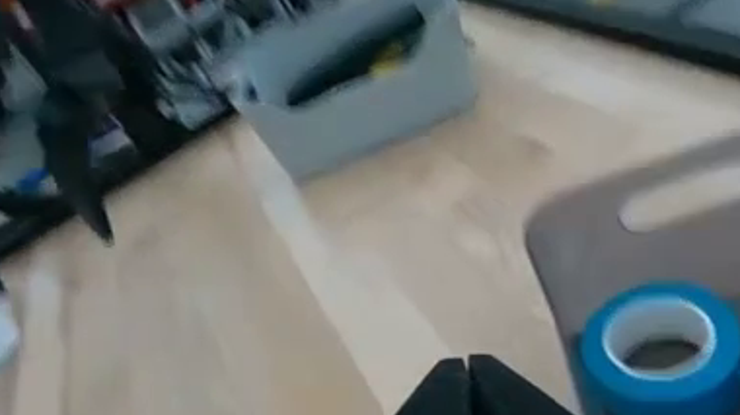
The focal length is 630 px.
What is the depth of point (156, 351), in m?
0.445
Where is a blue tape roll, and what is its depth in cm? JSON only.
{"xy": [674, 402], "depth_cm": 23.4}
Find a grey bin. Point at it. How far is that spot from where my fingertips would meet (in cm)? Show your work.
Where the fingertips would meet: at (463, 379), depth ≈ 10.9 cm
Grey bin: at (380, 110), depth ≈ 50.3 cm
Forward = object depth - fingertip depth = 50.3 - 10.9 = 39.4 cm
Right of the fingertips ≈ -2.8 cm
Down from the fingertips ≈ -14.7 cm
Total distance = √(forward² + right² + down²) = √(39.4² + (-2.8)² + (-14.7)²) = 42.1 cm
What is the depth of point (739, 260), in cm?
26.3
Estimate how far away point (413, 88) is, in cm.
49.5
